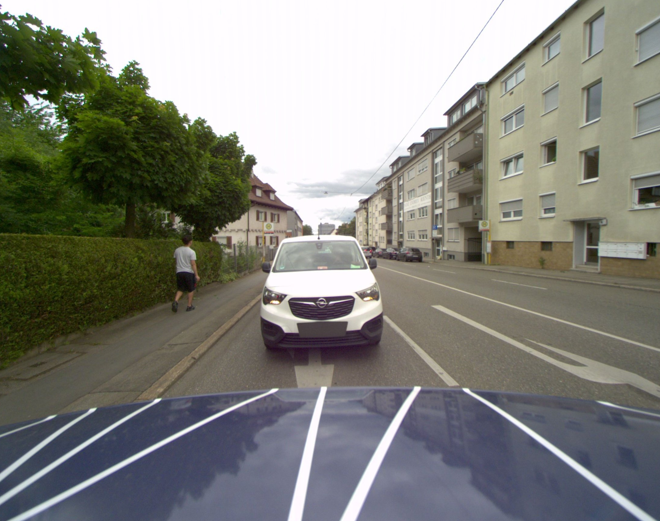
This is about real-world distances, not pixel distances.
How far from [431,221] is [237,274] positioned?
24.3 m

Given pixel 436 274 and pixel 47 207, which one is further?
pixel 436 274

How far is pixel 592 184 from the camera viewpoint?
13030mm

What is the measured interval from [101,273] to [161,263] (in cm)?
182

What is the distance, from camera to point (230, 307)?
7498mm

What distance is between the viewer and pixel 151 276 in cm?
602

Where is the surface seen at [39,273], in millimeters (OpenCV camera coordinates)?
(-3869, 173, 3615)

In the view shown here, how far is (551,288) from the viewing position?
10.5 meters

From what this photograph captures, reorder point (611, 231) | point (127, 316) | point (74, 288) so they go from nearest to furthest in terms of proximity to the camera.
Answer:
point (74, 288), point (127, 316), point (611, 231)

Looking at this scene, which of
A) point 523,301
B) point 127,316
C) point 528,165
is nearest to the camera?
point 127,316

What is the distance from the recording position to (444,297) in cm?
868

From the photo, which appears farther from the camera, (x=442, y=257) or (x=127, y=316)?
(x=442, y=257)

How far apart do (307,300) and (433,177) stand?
100 ft

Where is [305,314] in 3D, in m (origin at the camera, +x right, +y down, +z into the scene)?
(-0.31, 0.67, 3.52)

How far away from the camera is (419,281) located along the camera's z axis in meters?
12.3

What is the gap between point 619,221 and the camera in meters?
12.0

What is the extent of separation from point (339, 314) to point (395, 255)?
2941 centimetres

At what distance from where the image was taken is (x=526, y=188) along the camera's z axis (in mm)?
17071

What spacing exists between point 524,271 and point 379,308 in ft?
52.3

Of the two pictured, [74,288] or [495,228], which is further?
[495,228]

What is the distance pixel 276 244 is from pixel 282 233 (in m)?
2.14

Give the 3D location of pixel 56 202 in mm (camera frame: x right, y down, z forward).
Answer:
(-8898, -1901, 8710)

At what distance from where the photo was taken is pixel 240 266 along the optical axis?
46.8ft
